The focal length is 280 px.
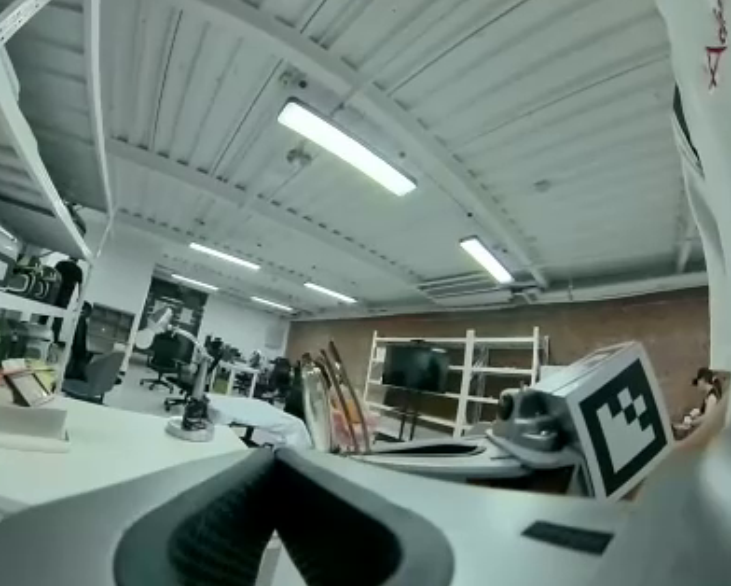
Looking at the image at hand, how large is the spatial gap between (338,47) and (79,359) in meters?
3.265

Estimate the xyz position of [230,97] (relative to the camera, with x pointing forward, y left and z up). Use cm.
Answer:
(178.5, 94.8, 157.0)

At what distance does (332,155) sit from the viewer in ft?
8.055

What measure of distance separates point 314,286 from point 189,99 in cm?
349.3

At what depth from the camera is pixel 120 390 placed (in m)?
2.882

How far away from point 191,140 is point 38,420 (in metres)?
2.783

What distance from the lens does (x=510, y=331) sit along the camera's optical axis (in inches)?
175.74

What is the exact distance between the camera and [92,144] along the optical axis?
0.830 meters

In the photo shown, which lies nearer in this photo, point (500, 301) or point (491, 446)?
point (491, 446)

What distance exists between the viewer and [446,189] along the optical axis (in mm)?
2587

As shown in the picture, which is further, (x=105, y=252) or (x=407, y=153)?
(x=105, y=252)

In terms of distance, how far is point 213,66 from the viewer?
1493 mm

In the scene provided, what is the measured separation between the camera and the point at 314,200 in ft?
10.328

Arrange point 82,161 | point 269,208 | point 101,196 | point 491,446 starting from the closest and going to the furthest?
point 491,446
point 82,161
point 101,196
point 269,208

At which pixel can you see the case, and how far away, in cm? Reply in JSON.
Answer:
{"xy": [28, 422], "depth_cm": 25.1}

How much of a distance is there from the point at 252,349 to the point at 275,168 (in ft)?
10.468

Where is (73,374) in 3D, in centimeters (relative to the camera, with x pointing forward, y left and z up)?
(154.3, 251.9, -73.8)

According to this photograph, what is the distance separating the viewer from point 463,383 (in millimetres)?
4238
